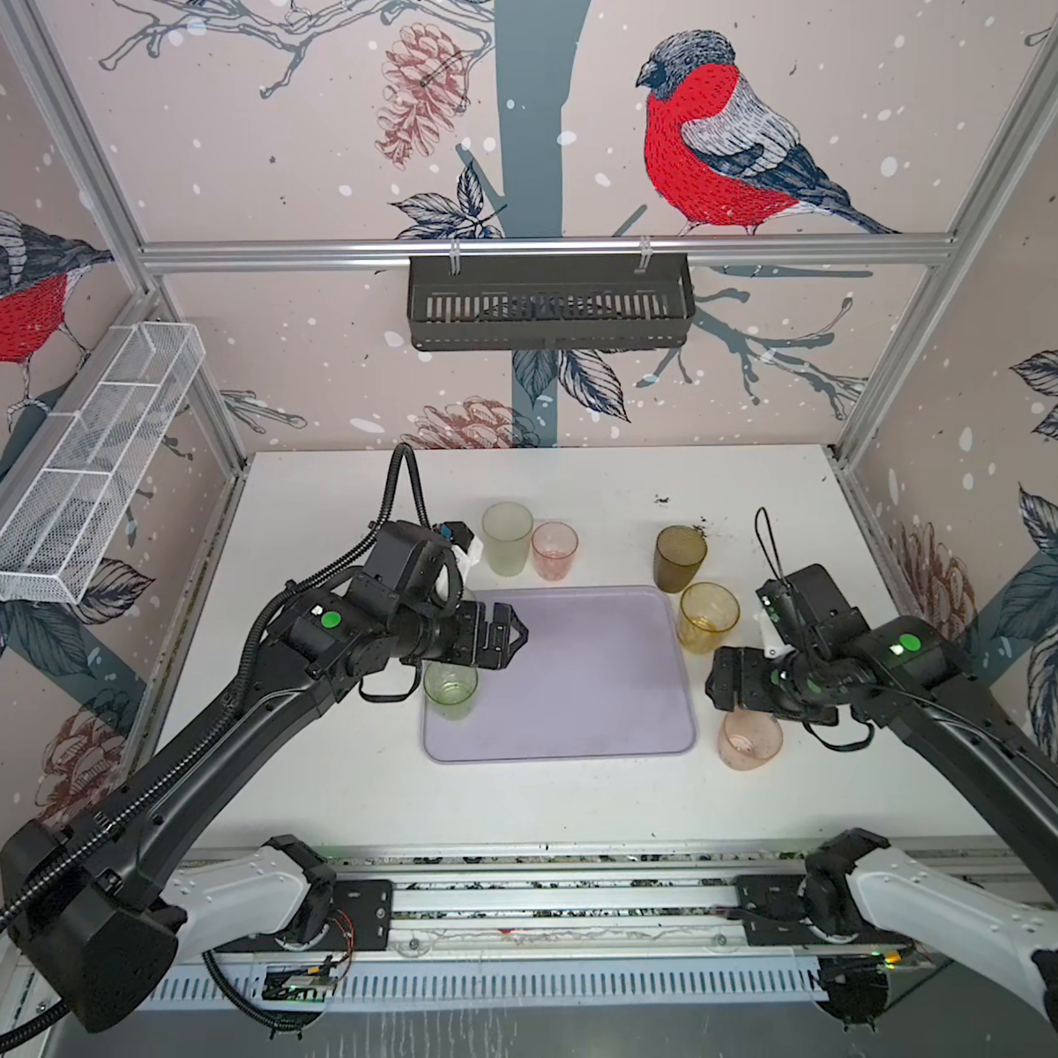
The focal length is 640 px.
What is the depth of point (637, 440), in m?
1.250
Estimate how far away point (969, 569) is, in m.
0.942
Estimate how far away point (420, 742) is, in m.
0.871
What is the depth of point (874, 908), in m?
0.612
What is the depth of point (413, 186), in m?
0.902
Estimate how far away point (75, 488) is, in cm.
76.6
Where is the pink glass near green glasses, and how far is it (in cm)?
(554, 544), 105.7 cm
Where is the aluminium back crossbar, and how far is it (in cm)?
(422, 253), 93.8 cm
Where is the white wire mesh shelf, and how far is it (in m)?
(40, 554), 0.703 m
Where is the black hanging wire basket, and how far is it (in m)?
(456, 303), 0.952 m
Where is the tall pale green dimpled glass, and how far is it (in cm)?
(506, 526), 98.6 cm
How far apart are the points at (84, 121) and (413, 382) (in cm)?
56.2
